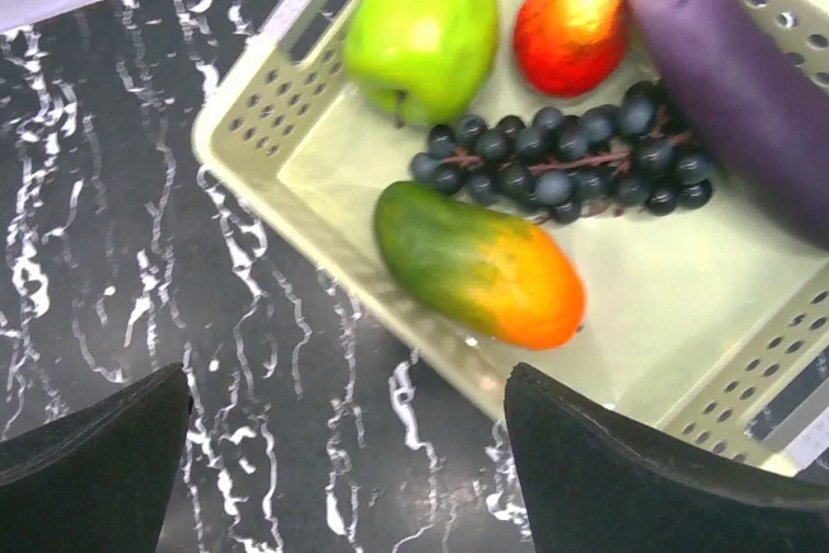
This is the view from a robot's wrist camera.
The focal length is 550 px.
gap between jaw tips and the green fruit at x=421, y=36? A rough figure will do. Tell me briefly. 18 centimeters in a straight line.
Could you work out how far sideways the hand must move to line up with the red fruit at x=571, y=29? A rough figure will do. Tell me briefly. From here, 10 centimeters right.
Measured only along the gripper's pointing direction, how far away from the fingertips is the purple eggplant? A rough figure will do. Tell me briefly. Close to 12 centimeters.
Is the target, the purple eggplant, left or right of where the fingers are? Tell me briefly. Easy: right.
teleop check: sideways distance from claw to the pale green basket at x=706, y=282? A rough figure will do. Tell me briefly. Maybe 19 centimeters right.
